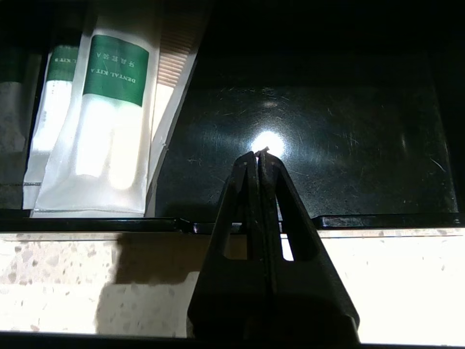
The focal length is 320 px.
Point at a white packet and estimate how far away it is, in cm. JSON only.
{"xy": [62, 57], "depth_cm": 14.3}
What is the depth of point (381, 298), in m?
0.144
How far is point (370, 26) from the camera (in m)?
0.152
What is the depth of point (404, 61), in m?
0.159
